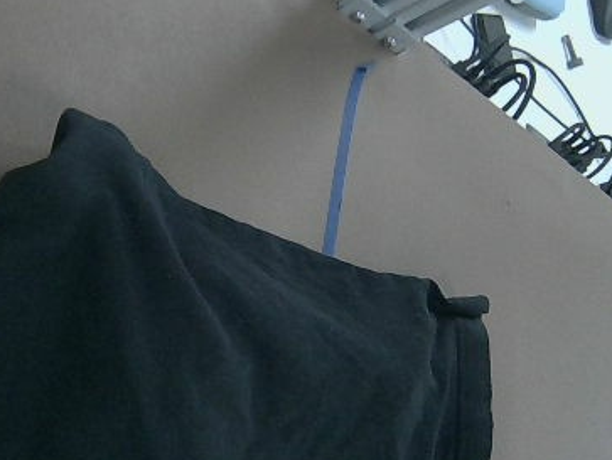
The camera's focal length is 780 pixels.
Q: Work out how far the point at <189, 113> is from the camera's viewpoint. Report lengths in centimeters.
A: It's roughly 43.6 cm from the lens.
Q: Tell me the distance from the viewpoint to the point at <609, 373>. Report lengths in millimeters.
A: 707 mm.
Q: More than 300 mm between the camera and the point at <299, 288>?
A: yep
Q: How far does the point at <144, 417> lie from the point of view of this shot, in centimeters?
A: 34.5 cm, roughly.
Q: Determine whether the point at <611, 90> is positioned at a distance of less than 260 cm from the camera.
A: yep
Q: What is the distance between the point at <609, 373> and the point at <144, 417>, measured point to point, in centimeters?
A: Around 49.6 cm.
